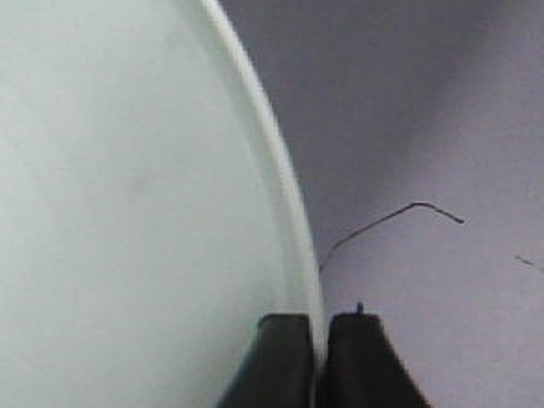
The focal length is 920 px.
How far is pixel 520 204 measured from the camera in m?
1.204

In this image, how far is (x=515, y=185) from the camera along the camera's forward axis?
1.215m

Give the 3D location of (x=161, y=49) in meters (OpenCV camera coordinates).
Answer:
(-0.018, -0.025, 0.149)

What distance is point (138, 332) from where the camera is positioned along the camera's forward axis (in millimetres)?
152

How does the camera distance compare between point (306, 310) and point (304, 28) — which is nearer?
point (306, 310)

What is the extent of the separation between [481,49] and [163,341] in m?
1.219

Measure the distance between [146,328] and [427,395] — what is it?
3.305ft

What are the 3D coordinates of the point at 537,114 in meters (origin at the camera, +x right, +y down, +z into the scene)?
(0.370, -0.125, 1.254)

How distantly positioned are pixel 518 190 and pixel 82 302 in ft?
3.664

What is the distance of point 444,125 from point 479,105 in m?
0.061

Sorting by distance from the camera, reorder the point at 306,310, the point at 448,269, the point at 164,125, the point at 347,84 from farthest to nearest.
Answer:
the point at 347,84, the point at 448,269, the point at 164,125, the point at 306,310

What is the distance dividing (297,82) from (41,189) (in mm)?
1152

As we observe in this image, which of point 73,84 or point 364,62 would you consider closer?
point 73,84

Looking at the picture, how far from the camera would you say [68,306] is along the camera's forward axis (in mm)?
156

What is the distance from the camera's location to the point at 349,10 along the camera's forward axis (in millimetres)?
1337

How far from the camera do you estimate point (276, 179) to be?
13.0cm

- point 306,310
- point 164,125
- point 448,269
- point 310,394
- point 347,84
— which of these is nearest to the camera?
point 310,394

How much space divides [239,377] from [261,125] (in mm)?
42

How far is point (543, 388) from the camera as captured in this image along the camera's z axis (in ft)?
3.640

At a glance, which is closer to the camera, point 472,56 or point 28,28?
point 28,28

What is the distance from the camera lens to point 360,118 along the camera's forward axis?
1267 mm

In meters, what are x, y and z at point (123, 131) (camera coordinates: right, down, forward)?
(-0.024, -0.012, 0.153)

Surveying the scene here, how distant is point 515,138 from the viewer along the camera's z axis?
4.075 ft
